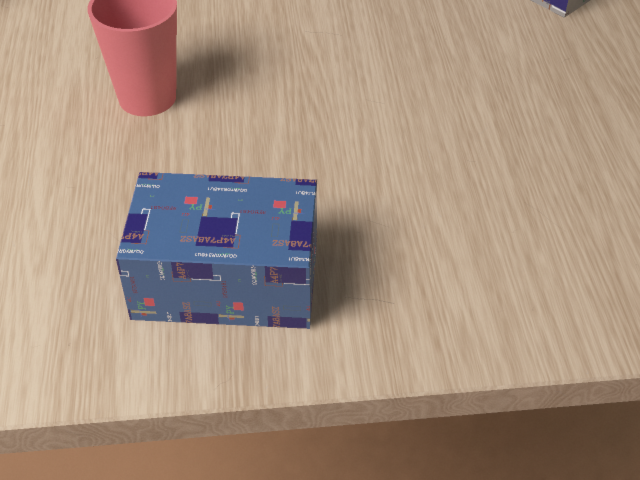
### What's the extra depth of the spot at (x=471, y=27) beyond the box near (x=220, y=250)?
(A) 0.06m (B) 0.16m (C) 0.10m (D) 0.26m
(D)

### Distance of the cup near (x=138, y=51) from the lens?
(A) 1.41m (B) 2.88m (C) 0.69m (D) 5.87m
(C)

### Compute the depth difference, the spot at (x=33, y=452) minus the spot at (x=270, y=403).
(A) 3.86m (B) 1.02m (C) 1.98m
(B)

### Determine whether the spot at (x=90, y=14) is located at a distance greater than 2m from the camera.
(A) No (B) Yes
(A)

